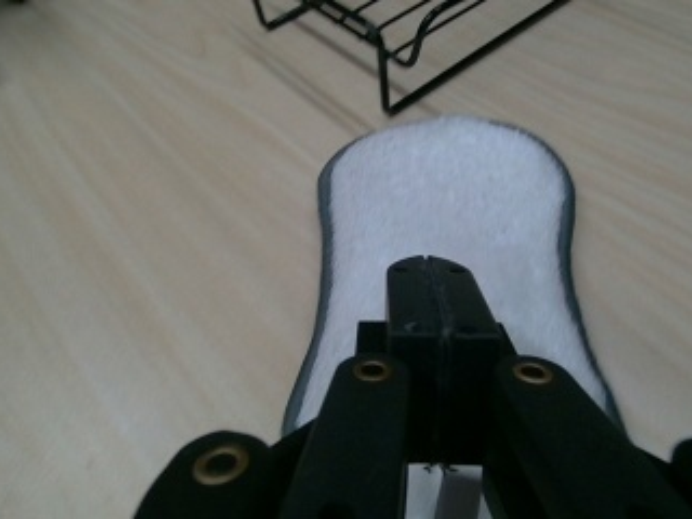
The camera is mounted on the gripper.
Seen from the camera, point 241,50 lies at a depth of 26.3 centimetres.
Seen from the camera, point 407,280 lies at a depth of 9.7 centimetres.
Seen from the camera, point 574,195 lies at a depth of 18.2 centimetres.
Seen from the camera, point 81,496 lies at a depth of 15.2 centimetres.
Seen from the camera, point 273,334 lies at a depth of 17.2 centimetres.
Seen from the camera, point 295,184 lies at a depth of 20.8 centimetres.
